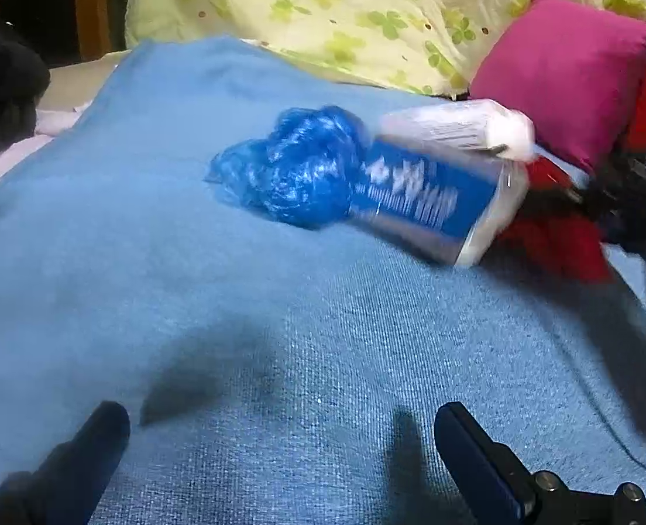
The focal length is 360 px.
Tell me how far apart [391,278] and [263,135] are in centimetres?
22.5

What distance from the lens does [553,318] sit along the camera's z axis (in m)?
0.171

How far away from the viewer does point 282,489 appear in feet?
0.315

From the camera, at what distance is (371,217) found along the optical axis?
21.3cm

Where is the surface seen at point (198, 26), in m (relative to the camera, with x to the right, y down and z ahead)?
(-0.308, -0.648, 0.773)

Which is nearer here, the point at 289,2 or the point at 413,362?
the point at 413,362

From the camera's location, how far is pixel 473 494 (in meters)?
0.075

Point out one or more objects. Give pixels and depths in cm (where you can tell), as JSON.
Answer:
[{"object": "frayed red ribbon", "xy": [556, 240], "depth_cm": 18.5}, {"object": "pink cushion", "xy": [567, 76]}, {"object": "crumpled blue plastic wad", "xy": [292, 175], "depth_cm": 20.5}, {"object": "blue blanket", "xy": [105, 281], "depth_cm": 15.7}, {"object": "blue-and-white carton", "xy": [433, 187], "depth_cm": 19.1}]

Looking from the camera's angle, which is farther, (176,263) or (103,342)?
(176,263)

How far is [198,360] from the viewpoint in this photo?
12.9 centimetres

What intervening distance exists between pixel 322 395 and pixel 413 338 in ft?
0.165

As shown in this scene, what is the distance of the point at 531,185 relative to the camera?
179 mm

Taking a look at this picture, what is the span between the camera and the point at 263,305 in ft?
0.511

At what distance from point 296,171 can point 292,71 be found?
1.571ft

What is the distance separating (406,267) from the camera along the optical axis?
0.622 ft

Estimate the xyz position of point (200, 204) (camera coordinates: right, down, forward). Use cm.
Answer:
(-7.8, -3.9, 22.0)

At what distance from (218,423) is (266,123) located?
0.335 metres

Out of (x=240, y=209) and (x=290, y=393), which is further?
(x=240, y=209)
